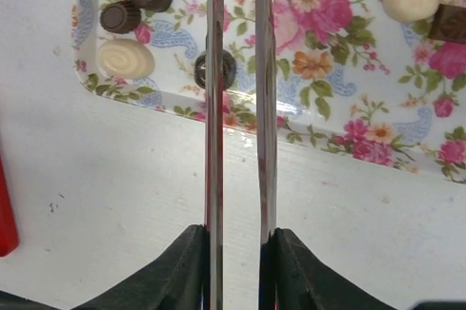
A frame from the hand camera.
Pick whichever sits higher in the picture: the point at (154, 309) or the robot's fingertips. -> The robot's fingertips.
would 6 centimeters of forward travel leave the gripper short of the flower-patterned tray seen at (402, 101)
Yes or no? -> Yes.
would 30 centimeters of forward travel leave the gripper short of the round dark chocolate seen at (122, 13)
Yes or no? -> No.
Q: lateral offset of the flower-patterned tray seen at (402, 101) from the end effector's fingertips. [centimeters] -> Right 10.4 centimeters.
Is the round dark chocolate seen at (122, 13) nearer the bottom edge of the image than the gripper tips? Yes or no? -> No.
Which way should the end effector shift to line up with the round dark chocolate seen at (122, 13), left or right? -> Left.
